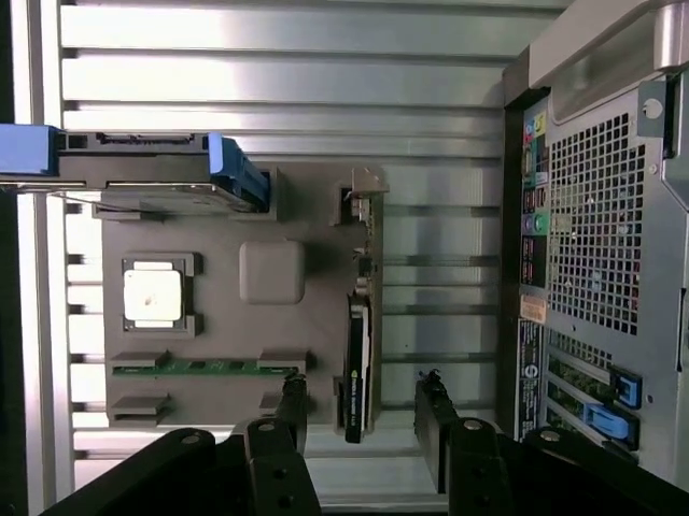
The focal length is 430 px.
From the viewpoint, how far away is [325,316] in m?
0.33

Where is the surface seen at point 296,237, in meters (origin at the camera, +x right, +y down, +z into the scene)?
(-0.036, -0.020, 0.329)

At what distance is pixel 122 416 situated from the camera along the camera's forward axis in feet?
1.03

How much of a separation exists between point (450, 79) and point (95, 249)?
31.1cm

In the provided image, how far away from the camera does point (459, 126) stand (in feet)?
1.10

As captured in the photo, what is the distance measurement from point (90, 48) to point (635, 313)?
40.7 centimetres

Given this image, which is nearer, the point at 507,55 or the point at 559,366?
the point at 559,366

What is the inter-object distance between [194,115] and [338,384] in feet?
0.77

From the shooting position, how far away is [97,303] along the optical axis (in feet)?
1.10

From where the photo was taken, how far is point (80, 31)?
32.6 centimetres

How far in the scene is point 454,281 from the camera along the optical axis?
341mm

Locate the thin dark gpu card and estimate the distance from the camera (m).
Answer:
(357,359), 0.260 m

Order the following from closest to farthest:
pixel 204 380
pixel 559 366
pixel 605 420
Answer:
1. pixel 605 420
2. pixel 559 366
3. pixel 204 380

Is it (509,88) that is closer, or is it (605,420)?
(605,420)

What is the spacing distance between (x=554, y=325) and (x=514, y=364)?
2.65 inches

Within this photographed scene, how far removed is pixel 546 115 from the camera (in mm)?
287

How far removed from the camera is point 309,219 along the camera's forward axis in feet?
1.08

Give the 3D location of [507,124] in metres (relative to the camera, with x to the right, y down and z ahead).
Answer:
(0.124, -0.105, 0.319)
